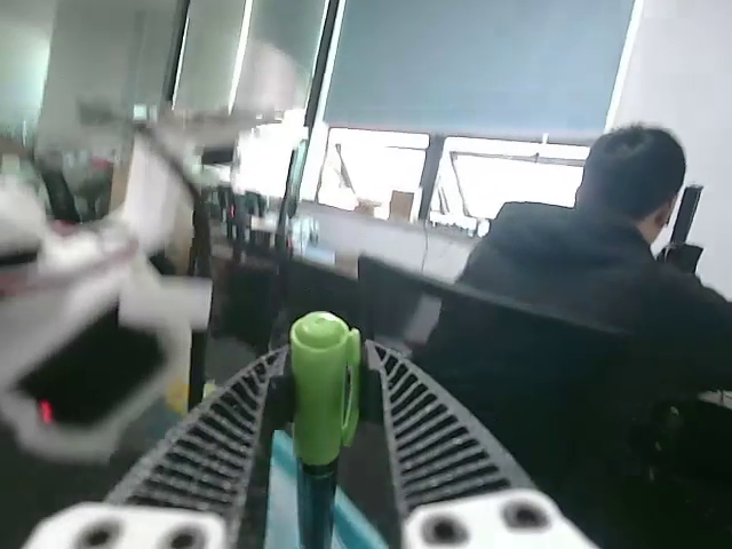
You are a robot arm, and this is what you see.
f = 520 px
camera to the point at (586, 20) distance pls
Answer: Maybe 2.155 m.
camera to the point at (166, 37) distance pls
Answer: Maybe 2.680 m.
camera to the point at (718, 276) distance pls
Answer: Maybe 1.778 m.
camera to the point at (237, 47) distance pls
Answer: Maybe 2.935 m.
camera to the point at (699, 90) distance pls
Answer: Maybe 1.837 m.
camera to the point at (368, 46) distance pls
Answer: Maybe 2.876 m.
